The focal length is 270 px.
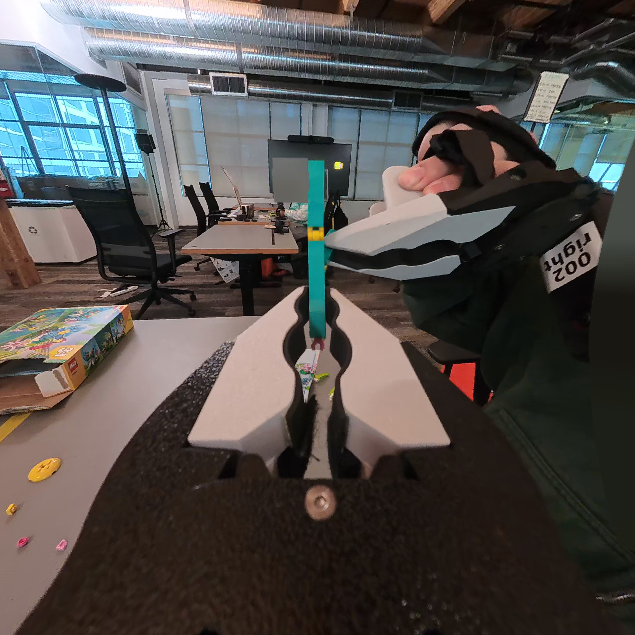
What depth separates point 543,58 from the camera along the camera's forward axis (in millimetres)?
3985

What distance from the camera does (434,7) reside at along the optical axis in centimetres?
367.7

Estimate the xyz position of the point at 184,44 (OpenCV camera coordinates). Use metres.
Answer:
(-1.947, -3.989, 3.888)

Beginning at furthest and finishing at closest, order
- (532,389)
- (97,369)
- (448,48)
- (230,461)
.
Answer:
(448,48) > (97,369) > (532,389) > (230,461)

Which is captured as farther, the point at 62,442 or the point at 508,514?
the point at 62,442

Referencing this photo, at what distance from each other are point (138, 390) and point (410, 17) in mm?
6177

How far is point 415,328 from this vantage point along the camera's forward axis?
2.267m

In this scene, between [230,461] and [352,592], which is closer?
[352,592]

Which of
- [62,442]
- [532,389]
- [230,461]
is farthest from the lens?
[62,442]

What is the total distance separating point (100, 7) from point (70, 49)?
30.92 inches

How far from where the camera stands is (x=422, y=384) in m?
0.079

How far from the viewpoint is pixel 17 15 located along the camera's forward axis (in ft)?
9.455

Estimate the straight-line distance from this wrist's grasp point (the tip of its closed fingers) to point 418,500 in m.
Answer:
0.115

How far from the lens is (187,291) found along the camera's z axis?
2.497 meters

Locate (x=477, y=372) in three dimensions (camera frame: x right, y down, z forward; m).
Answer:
(0.443, 0.152, 0.738)

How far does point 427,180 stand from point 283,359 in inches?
5.43

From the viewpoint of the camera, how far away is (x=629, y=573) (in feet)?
0.612

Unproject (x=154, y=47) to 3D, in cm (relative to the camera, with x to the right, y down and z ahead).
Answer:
(-236.7, -392.4, 387.1)

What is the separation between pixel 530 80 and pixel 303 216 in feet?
17.350

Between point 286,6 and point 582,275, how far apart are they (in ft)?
19.577

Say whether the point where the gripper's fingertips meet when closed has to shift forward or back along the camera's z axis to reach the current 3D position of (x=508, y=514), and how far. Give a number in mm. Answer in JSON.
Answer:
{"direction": "back", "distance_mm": 100}

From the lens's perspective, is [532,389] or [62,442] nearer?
[532,389]

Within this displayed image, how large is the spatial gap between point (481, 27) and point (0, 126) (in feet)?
23.959

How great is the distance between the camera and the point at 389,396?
0.075 meters

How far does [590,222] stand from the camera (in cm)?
16.2

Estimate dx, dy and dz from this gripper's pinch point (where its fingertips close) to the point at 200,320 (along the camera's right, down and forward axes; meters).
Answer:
(-0.328, 0.025, 0.597)

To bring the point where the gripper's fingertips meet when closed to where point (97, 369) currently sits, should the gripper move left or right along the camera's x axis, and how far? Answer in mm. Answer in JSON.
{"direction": "left", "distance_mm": 450}
